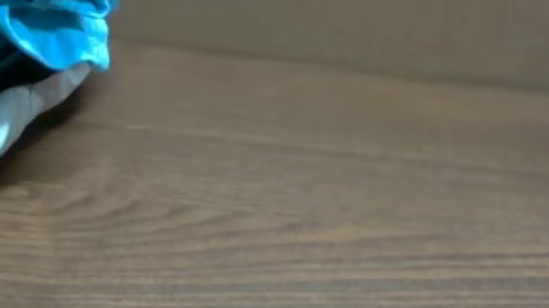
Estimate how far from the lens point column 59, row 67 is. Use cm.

34.3 cm

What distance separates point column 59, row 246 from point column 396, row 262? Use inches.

7.9 in

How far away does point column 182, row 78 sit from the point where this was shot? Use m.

0.556 m

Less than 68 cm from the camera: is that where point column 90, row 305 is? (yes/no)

yes

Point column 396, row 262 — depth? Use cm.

39.8 cm

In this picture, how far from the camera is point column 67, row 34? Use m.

0.341 m

